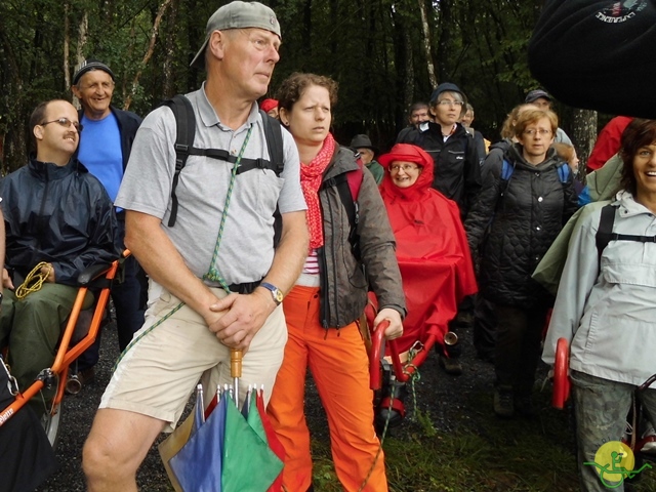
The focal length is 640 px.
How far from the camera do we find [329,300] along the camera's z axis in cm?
298

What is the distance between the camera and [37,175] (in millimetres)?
4094

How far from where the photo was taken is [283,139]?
8.68 feet

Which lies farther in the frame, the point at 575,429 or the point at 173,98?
the point at 575,429

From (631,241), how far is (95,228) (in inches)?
124

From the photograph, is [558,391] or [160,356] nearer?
[160,356]

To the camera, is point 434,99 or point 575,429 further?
point 434,99

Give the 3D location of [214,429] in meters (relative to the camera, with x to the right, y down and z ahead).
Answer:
(-0.38, 0.62, 2.14)

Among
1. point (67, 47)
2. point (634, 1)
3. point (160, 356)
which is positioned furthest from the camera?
point (67, 47)

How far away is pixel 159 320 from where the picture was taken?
2.37 metres

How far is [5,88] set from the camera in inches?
603

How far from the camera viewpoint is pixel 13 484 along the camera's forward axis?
273 cm

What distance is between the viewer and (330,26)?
22.1m

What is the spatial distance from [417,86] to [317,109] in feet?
70.2

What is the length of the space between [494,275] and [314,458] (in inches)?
68.3

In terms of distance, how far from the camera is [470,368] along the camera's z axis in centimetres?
548

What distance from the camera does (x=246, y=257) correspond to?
246cm

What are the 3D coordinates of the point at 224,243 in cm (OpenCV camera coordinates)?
(-39, -1, 240)

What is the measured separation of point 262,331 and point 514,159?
2.54 m

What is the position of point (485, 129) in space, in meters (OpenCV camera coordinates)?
(5.66, -4.18, 22.89)

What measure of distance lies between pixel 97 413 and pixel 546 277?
2.48 m

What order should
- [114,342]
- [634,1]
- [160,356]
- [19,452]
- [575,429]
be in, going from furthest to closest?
1. [114,342]
2. [575,429]
3. [19,452]
4. [160,356]
5. [634,1]

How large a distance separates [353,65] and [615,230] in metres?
20.4
